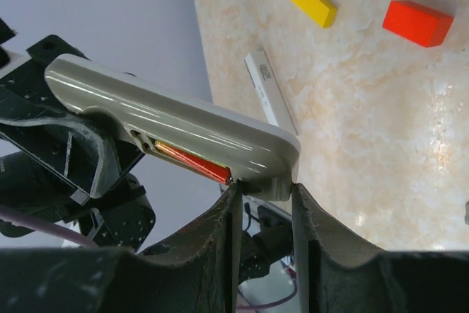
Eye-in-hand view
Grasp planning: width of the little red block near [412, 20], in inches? 1.2 in
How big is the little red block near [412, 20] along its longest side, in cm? 5.5 cm
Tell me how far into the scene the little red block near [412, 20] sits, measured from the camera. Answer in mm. 263 mm
